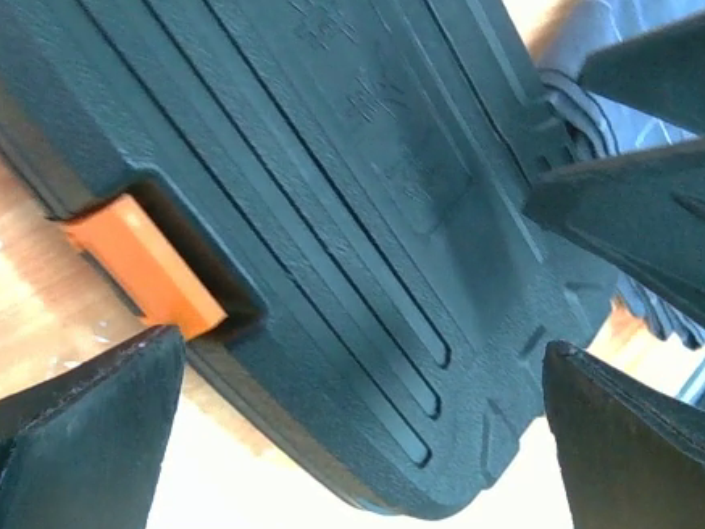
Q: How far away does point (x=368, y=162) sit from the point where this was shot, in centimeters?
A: 16.4 centimeters.
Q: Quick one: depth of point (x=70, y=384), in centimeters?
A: Close to 10.5 centimeters.
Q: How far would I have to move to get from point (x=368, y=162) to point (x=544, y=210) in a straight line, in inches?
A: Roughly 1.8 inches.
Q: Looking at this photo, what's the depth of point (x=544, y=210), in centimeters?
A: It's about 15.8 centimeters away.
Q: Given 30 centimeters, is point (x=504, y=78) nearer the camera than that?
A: yes
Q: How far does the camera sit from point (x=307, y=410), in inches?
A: About 6.2 inches from the camera.
